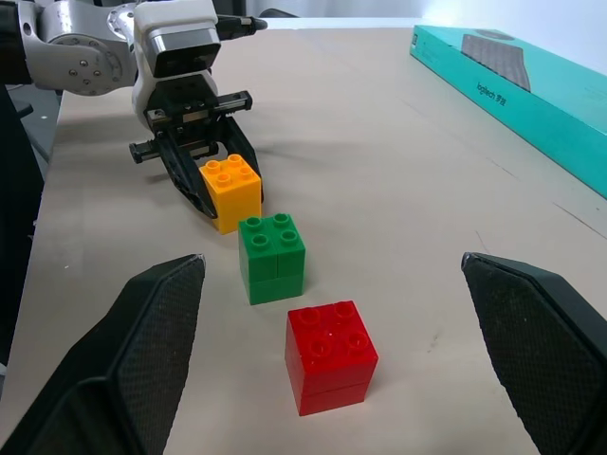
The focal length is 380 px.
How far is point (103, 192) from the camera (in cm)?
27.2
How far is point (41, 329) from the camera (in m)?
0.185
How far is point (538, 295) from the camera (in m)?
0.071
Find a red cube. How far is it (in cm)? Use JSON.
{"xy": [329, 351], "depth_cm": 14.2}
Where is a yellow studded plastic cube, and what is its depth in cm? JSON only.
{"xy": [232, 182], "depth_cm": 22.8}
